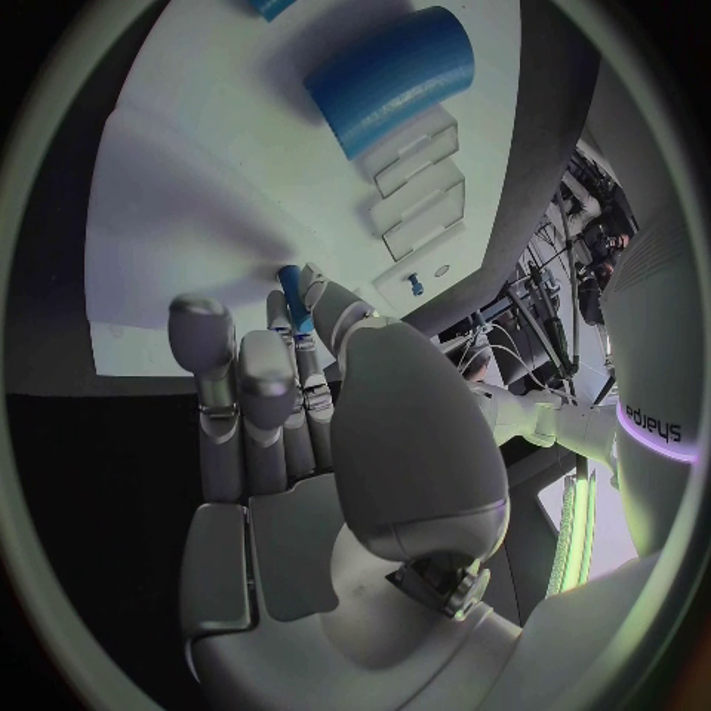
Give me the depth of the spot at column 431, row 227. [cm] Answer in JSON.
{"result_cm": 13.8}
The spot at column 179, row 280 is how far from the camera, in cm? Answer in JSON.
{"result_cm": 10.1}
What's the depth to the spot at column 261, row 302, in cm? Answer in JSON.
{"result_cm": 16.3}
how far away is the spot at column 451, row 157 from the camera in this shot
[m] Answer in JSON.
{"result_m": 0.104}
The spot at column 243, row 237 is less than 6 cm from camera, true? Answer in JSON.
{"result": false}
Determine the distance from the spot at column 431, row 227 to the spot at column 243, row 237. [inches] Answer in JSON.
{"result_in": 5.3}
